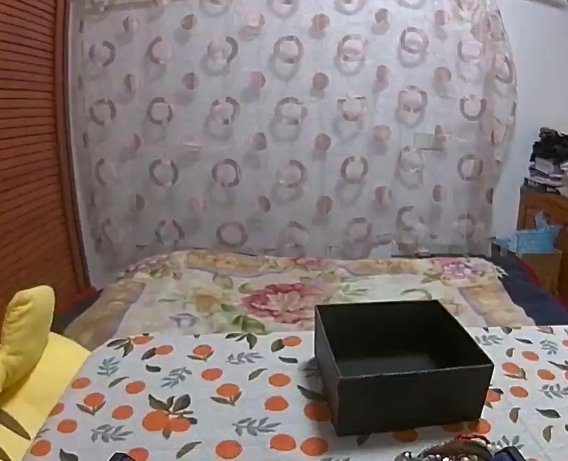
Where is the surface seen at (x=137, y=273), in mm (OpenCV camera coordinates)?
(-483, 125, 1360)

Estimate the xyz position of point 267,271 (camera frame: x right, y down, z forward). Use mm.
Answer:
(-56, 139, 1468)

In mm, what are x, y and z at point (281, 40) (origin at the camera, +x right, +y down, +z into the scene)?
(-27, -974, 2030)

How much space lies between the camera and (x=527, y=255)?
1.771m

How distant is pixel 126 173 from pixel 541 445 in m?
2.210

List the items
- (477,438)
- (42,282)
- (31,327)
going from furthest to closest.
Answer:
(42,282) → (31,327) → (477,438)

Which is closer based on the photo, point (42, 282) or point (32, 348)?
point (32, 348)

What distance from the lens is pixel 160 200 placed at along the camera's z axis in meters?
2.197

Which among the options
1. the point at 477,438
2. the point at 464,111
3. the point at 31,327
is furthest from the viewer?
the point at 464,111

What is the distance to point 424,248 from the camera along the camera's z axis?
2253mm

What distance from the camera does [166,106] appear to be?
82.30 inches

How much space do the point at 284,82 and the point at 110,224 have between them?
3.809 feet

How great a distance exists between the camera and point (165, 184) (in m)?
2.179

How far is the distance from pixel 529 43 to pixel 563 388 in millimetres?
2332

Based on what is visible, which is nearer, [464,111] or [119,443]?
[119,443]

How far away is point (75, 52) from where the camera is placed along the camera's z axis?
1996mm

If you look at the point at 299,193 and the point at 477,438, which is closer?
the point at 477,438

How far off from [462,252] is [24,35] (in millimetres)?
2198

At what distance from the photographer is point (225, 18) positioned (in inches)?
78.67

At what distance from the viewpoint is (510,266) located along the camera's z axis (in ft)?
4.840

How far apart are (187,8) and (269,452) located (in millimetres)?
2202

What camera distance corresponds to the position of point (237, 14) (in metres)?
1.993

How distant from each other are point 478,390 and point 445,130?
203.9 cm
